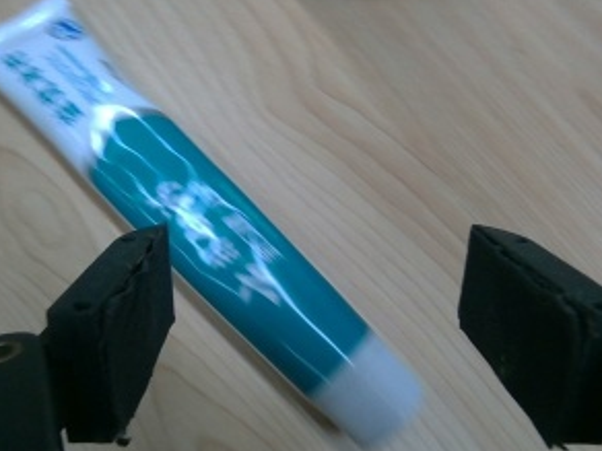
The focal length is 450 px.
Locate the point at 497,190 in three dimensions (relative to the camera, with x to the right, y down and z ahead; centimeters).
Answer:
(8.2, -1.5, 19.2)

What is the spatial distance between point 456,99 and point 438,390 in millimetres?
123

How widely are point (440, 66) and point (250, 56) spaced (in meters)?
0.086

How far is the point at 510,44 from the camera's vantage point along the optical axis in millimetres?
218

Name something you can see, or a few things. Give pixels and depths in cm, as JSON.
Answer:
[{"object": "tube", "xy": [203, 233], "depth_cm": 14.0}]

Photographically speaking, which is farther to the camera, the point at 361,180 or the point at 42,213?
the point at 361,180

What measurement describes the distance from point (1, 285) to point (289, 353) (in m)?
0.098

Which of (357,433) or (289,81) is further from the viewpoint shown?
(289,81)

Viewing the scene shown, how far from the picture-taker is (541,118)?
207mm

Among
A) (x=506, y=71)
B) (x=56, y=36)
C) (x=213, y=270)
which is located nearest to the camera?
(x=213, y=270)

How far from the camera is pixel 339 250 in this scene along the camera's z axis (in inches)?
6.71

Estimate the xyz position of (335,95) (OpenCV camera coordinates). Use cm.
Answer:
(1.4, -5.5, 19.1)

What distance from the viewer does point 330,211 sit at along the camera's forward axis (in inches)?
6.87

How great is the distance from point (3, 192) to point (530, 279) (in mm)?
164

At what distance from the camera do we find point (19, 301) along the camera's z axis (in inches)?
5.63

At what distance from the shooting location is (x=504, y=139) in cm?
20.0

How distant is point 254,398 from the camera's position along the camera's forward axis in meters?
0.149

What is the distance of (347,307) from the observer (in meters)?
0.143
